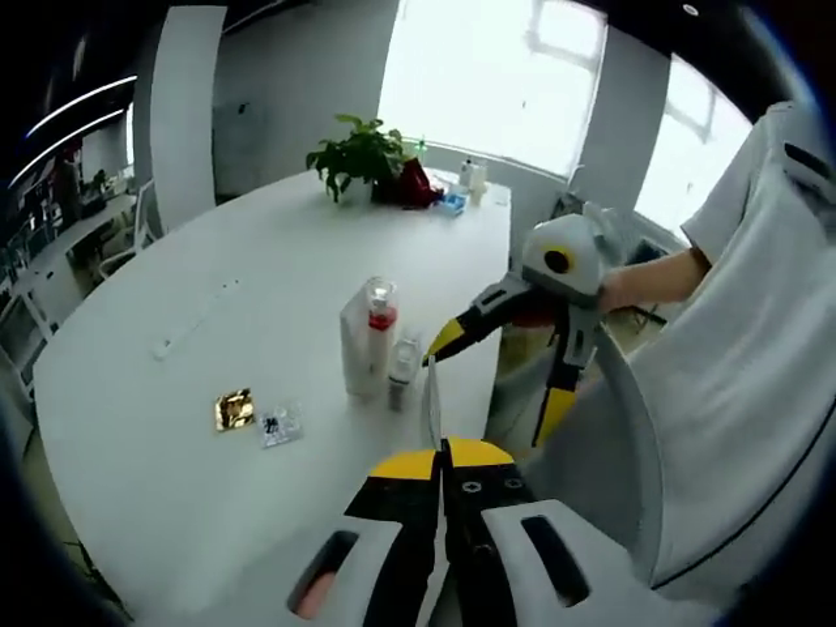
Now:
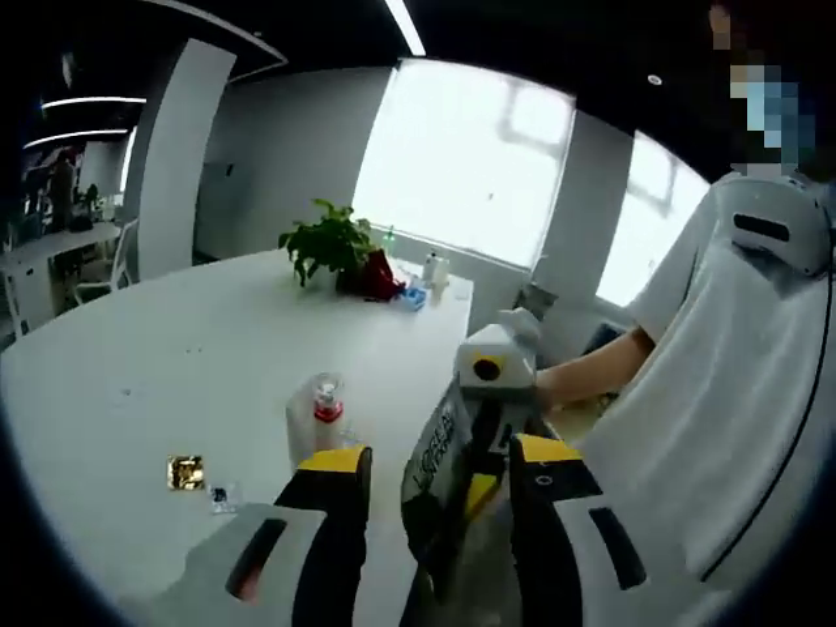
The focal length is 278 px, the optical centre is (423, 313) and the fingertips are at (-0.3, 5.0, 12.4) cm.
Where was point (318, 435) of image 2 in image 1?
[373, 346]
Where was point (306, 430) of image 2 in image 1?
[361, 341]
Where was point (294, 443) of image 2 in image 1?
[349, 356]
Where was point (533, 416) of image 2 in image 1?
[598, 321]
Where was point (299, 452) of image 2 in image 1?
[354, 364]
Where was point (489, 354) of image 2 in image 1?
[560, 245]
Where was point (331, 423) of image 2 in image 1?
[385, 331]
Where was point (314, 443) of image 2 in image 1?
[369, 355]
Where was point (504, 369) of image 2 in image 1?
[574, 263]
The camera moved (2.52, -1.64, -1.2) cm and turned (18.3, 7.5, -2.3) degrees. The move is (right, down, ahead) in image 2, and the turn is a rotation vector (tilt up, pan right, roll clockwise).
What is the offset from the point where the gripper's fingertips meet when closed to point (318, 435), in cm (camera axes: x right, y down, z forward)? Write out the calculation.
Same point in image 1: (373, 346)
Lens distortion: too large to triangulate
Estimated depth ≈ 32.1 cm
Right of the camera ≈ -13.9 cm
Down from the camera ≈ 16.1 cm
Offset = (right, down, depth) − fingertips = (-13.9, 16.1, 32.1) − (-0.3, 5.0, 12.4) = (-13.6, 11.1, 19.7) cm
Is that point where the fingertips would close? no
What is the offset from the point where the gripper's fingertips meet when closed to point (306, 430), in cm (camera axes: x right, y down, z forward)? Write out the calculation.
Same point in image 1: (361, 341)
Lens distortion: too large to triangulate
Estimated depth ≈ 28.5 cm
Right of the camera ≈ -13.8 cm
Down from the camera ≈ 13.7 cm
Offset = (right, down, depth) − fingertips = (-13.8, 13.7, 28.5) − (-0.3, 5.0, 12.4) = (-13.5, 8.7, 16.1) cm
Is that point where the fingertips would close? no
